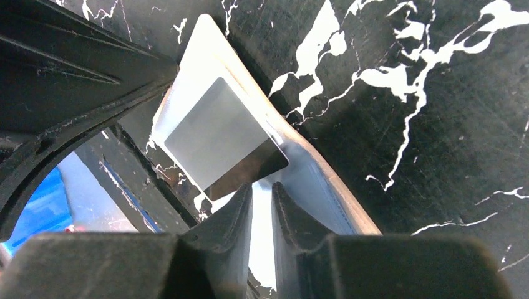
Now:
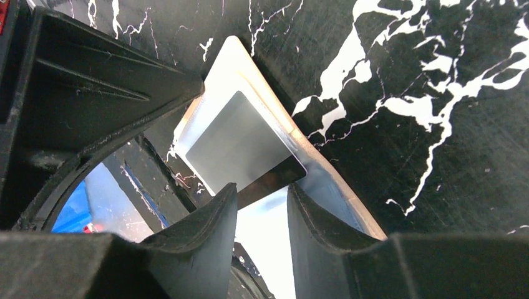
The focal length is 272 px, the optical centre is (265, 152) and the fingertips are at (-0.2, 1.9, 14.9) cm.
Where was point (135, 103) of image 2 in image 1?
[104, 86]
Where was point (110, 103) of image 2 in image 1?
[75, 85]
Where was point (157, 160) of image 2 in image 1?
[137, 153]
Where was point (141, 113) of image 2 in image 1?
[111, 97]
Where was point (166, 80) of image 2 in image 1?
[137, 63]
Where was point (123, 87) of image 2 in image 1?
[90, 69]
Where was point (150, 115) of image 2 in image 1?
[121, 99]
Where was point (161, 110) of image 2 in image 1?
[134, 94]
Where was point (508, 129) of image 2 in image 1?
[480, 94]
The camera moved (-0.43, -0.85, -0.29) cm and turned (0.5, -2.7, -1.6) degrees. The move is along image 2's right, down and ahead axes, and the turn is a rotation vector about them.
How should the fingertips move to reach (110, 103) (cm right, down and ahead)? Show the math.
In image 1: (75, 85)
Lens distortion: small
Corrected for the turn = (75, 85) rotated by (-0.5, 2.7, 1.6) degrees = (96, 85)
Parallax in y = 85 − 103 = -18 px
Pixels from centre = 85 − 152 = -67 px
Depth = (focal length × move down − pixels from centre × move ahead) ÷ parallax = (272 × (-0.85) − (-67) × (-0.29)) ÷ (-18) = (-231.2 − 19.43) ÷ (-18) = -250.63 ÷ (-18) = 13.9 cm
Right of the camera = (x − centre x) × depth ÷ focal length = (110 − 265) × 13.9 ÷ 272 = -7.9 cm
Down from the camera = (y − centre y) × depth ÷ focal length = (103 − 152) × 13.9 ÷ 272 = -2.5 cm
Offset = (right, down, depth) − fingertips = (-7.9, -2.5, 13.9) − (-0.2, 1.9, 14.9) = (-7.7, -4.4, -1.0) cm
Would the fingertips close on that exact spot? no
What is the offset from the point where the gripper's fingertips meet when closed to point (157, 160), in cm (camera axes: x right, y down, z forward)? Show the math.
In image 1: (137, 153)
Lens distortion: small
Corrected for the turn = (137, 153) rotated by (-0.5, 2.7, 1.6) degrees = (152, 152)
Parallax in y = 152 − 160 = -8 px, too small to triangulate
Depth by eye ≈ 27.5 cm
Right of the camera = (x − centre x) × depth ÷ focal length = (157 − 265) × 27.5 ÷ 272 = -10.9 cm
Down from the camera = (y − centre y) × depth ÷ focal length = (160 − 152) × 27.5 ÷ 272 = 0.8 cm
Offset = (right, down, depth) − fingertips = (-10.9, 0.8, 27.5) − (-0.2, 1.9, 14.9) = (-10.7, -1.1, 12.6) cm
Would the fingertips close on that exact spot? no
